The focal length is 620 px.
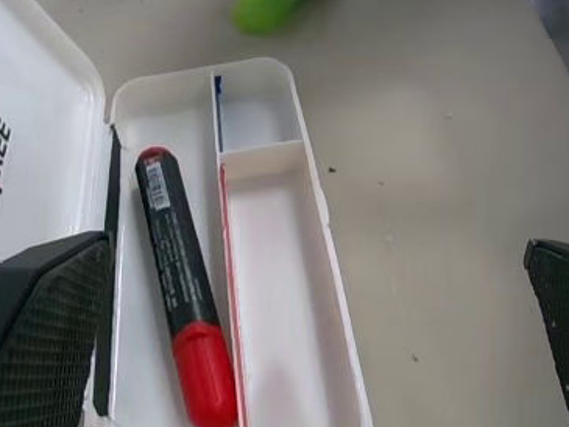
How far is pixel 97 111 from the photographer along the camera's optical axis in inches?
10.92

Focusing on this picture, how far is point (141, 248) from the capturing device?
0.798ft

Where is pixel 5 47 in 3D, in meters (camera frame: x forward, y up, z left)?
(0.234, 0.064, 0.107)

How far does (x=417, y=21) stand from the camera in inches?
12.79

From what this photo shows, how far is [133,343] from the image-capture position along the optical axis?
218mm

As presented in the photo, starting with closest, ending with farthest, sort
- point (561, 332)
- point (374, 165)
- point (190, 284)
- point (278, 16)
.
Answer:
point (561, 332)
point (190, 284)
point (374, 165)
point (278, 16)

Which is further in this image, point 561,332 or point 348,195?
point 348,195

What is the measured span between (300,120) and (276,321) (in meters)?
0.091

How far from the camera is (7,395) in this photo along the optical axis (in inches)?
2.53

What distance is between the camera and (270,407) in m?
0.200

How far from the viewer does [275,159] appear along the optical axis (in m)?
0.258

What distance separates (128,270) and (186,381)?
0.190 feet

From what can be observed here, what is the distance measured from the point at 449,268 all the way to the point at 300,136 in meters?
0.086

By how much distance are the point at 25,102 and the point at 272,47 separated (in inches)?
5.24

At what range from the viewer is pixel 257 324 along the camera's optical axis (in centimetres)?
22.0

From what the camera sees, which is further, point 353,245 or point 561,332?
point 353,245

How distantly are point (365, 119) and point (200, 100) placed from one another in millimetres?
79

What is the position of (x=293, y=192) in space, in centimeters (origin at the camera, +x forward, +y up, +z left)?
(25.3, 0.9, -0.4)

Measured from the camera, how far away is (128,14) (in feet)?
1.158

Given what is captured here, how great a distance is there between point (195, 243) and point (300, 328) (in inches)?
1.99

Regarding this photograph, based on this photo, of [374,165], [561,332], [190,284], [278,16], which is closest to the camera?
[561,332]

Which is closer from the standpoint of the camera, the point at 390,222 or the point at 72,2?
the point at 390,222

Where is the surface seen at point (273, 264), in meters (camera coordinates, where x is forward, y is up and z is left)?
(0.235, -0.019, 0.004)
